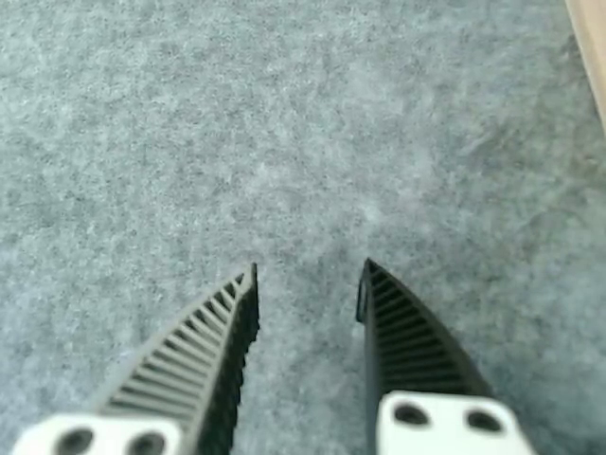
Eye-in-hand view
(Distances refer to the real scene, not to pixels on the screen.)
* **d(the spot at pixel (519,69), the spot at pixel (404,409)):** 0.113 metres
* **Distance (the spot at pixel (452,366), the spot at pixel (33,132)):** 0.164 metres
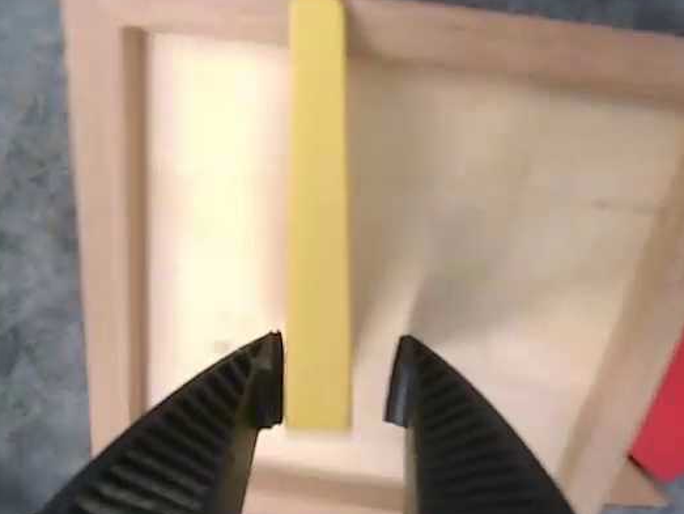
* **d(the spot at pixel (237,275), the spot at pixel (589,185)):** 0.077 metres
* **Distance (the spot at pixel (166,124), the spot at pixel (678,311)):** 0.114 metres
